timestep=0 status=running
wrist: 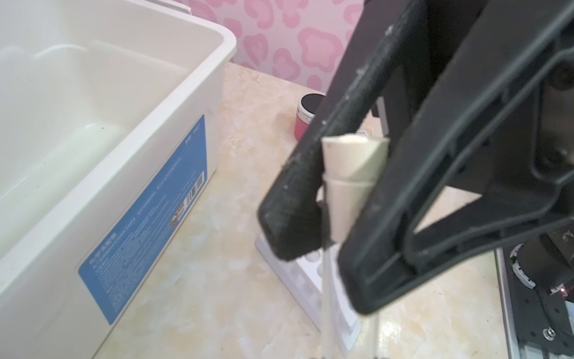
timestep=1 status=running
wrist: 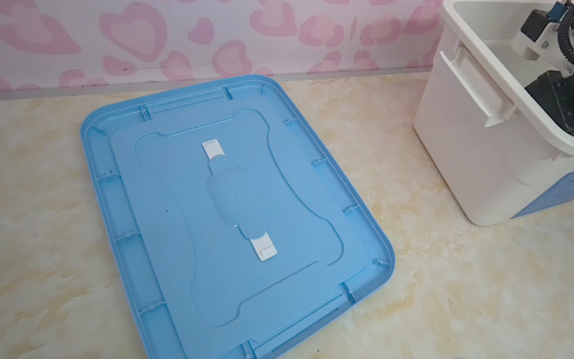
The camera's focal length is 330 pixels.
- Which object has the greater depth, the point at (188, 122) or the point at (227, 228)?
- the point at (188, 122)
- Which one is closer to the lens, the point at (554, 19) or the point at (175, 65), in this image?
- the point at (554, 19)
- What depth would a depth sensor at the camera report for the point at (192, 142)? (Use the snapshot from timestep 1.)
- 0.435 m
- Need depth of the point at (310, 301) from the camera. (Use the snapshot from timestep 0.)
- 0.343 m
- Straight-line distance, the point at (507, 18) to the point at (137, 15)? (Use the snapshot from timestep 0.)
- 0.411 m
